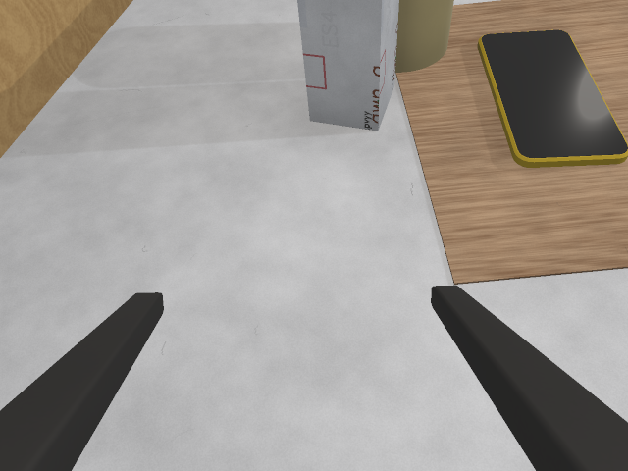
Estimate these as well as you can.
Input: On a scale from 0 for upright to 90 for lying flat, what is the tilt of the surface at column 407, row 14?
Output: 0 degrees.
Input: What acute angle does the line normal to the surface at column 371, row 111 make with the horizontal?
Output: 0 degrees.
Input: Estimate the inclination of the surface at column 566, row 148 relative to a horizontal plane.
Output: 0 degrees.
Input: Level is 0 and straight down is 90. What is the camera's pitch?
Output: 51 degrees.
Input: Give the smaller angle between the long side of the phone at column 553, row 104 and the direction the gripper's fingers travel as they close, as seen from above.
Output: 87 degrees.
